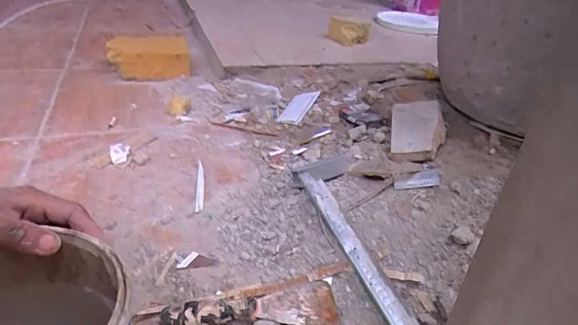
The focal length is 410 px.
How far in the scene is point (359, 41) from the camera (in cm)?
126.0

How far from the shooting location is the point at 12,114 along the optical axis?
2.731ft

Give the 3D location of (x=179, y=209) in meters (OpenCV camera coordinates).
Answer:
(-0.173, 0.073, 0.639)

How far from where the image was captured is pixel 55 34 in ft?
4.197

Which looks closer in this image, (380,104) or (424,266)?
(424,266)

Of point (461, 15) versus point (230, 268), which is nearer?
point (230, 268)

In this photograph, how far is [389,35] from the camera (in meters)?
1.487

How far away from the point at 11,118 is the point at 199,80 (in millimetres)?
413

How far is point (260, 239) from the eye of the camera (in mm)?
589

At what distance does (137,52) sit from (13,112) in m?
0.310

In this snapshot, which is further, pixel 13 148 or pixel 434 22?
pixel 434 22

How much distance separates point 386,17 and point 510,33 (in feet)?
2.778

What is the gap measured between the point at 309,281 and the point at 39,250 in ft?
1.017

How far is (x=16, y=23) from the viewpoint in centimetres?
130.8

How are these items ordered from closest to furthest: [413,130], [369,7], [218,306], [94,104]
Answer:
[218,306]
[413,130]
[94,104]
[369,7]

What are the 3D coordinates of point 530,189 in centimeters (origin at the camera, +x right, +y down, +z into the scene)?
(9.8, 1.1, 16.5)

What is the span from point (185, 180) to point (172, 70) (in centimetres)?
44.0

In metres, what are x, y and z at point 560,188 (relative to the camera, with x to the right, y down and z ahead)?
(0.102, 0.010, 0.152)

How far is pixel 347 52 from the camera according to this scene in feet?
3.950

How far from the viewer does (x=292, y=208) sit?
0.633 meters

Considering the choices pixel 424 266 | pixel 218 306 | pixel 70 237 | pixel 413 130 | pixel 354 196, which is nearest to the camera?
pixel 70 237

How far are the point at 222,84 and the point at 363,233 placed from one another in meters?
0.630

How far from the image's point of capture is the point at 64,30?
133.5cm
